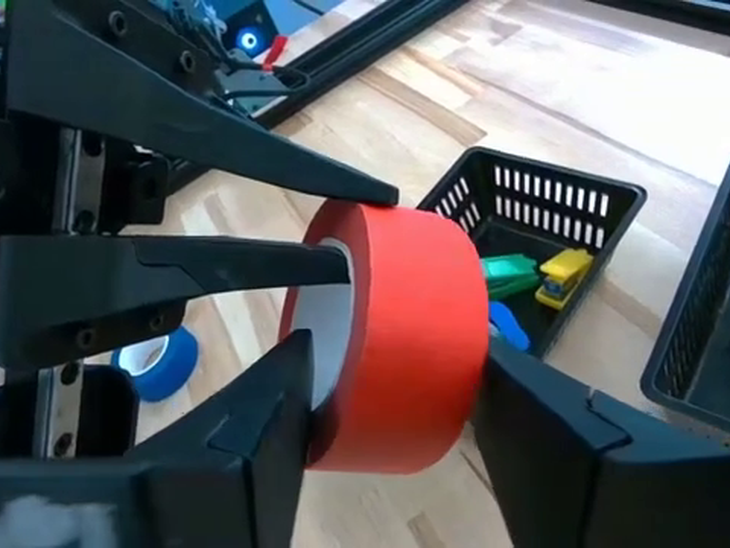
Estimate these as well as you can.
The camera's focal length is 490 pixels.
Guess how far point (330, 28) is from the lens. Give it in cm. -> It's 60.3cm away.
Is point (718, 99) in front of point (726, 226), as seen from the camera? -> no
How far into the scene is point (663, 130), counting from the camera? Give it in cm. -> 35.5cm, roughly.
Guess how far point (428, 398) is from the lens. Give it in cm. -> Estimated at 8.8cm.
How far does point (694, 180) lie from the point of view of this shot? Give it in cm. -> 32.1cm from the camera.
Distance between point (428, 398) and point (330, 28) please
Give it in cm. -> Around 61.0cm, point to point.
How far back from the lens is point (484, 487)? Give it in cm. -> Point (484, 487) sits about 25.2cm away.
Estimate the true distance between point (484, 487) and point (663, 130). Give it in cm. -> 27.9cm or so.
